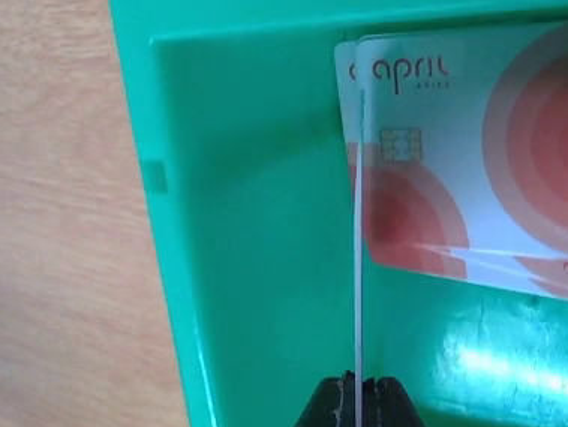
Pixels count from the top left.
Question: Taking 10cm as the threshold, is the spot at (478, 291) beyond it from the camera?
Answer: Yes.

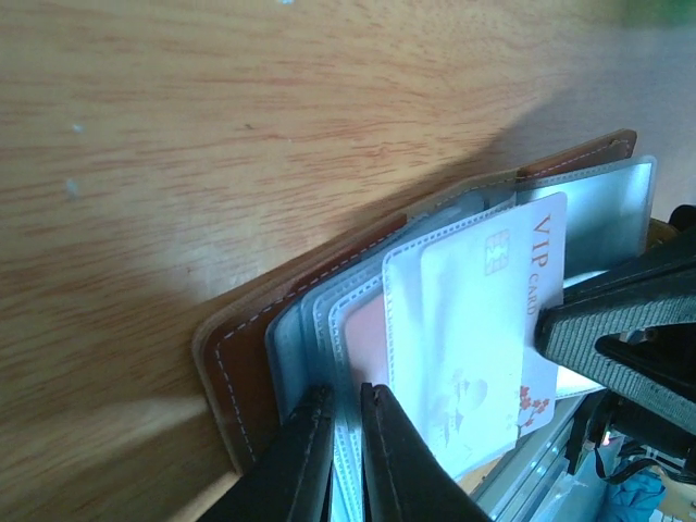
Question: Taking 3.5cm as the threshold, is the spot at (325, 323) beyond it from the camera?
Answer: Yes.

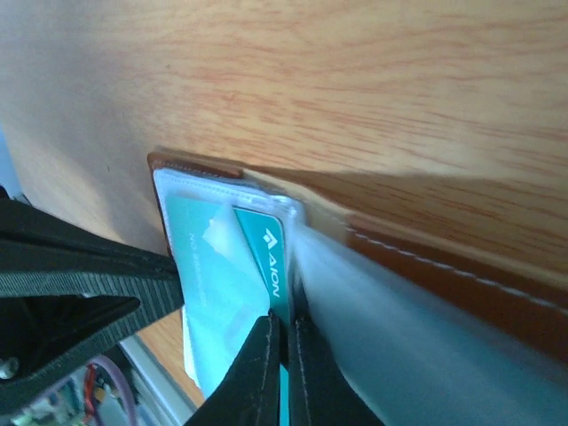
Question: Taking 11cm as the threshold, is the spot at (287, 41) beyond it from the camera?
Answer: No.

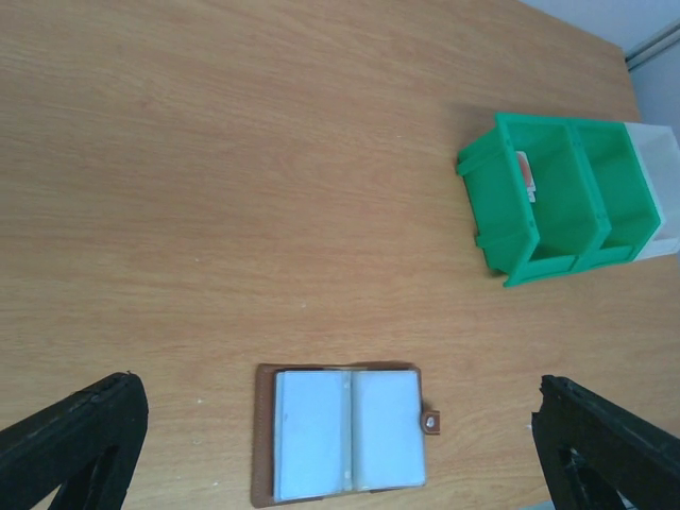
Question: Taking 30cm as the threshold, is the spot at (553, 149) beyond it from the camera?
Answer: Yes.

